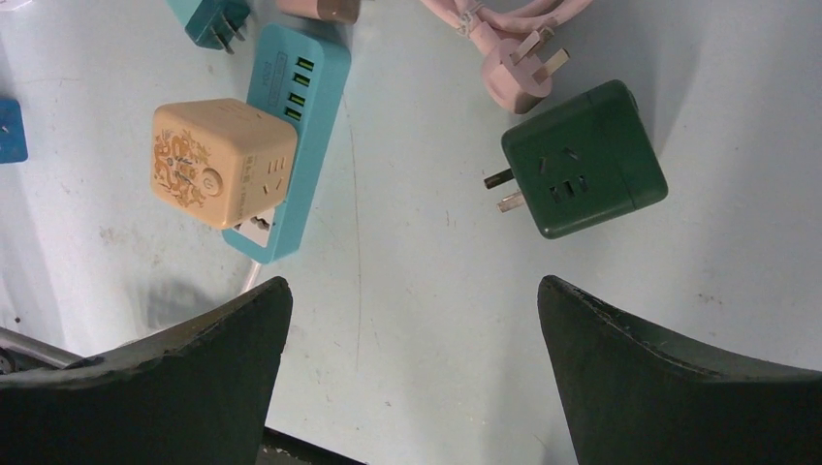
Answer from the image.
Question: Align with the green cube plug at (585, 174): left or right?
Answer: Right.

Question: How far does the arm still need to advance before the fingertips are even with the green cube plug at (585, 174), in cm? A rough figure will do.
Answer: 6 centimeters.

